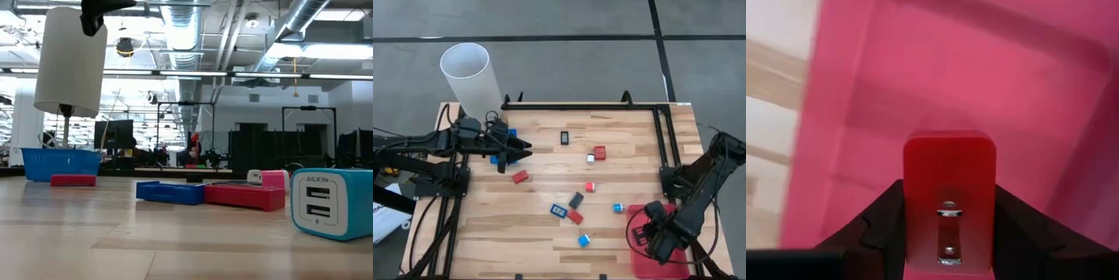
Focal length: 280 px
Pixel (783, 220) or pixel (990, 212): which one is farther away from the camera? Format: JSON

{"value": "pixel (783, 220)"}

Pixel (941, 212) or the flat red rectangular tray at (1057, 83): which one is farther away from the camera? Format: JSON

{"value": "flat red rectangular tray at (1057, 83)"}

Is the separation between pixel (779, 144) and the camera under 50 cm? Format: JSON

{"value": true}

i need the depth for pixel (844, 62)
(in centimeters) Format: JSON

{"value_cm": 19.3}

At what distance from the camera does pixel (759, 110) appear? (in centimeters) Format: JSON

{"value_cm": 19.8}

